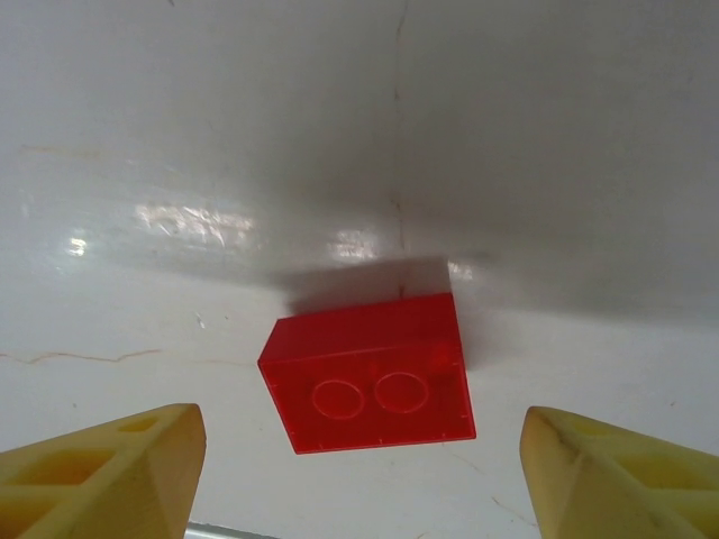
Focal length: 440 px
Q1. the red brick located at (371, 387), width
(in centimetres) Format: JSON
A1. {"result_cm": 4.8}

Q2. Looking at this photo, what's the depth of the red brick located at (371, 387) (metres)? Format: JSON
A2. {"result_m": 0.105}

